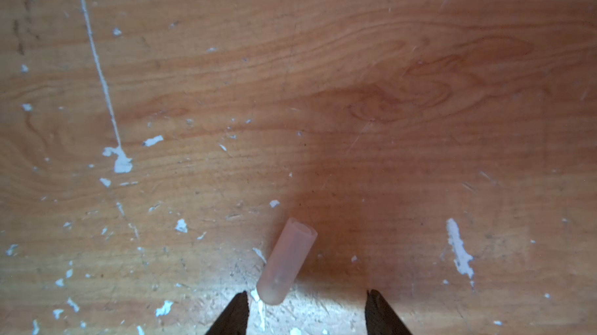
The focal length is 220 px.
Estimate how much forward motion is left before the fingertips draw level with the loose pen cap. (in mm) Format: JSON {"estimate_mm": 17}
Estimate the left/right move needed to align the gripper with the loose pen cap. (in mm) Format: JSON Positive means left. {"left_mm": 8}
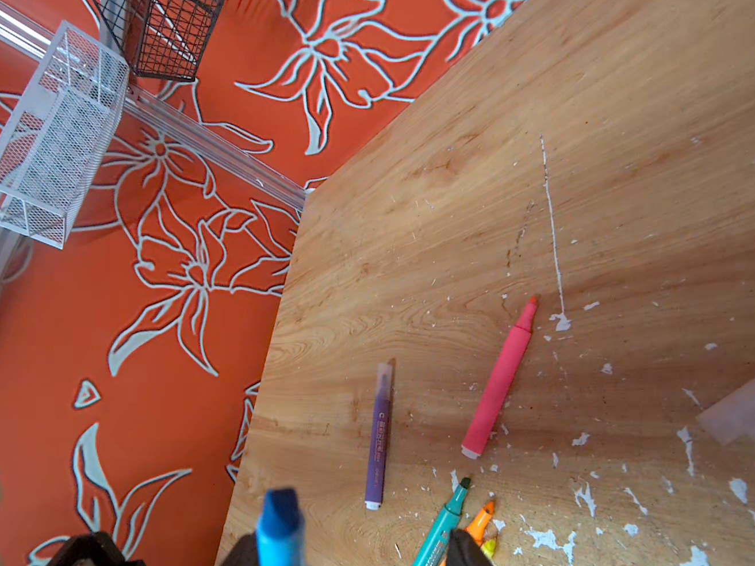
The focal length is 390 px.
Estimate how much forward motion is left before the fingertips draw level with the orange pen at 478,520. (in mm) Format: JSON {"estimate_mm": 122}
Estimate the left/right move needed to align the gripper with the orange pen at 478,520. (in mm) Format: JSON Positive means left. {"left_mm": -88}
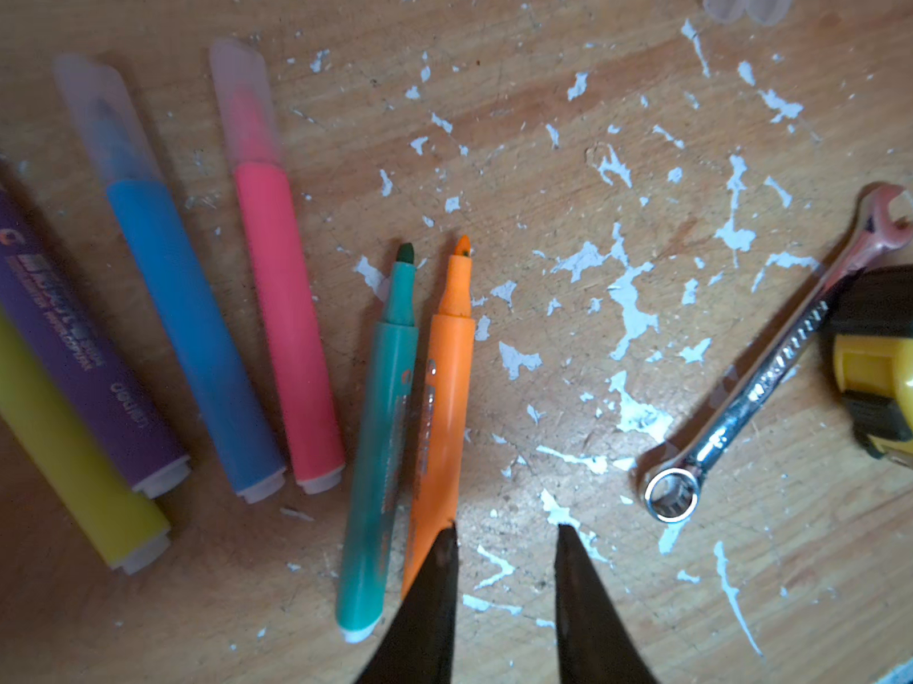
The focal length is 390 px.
Estimate how much forward motion is left before the fingertips draw level with the yellow pen at 55,426. (in mm) Format: JSON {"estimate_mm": 28}
Estimate the left/right move needed to align the gripper with the yellow pen at 55,426. (in mm) Format: JSON Count left as positive. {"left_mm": 129}
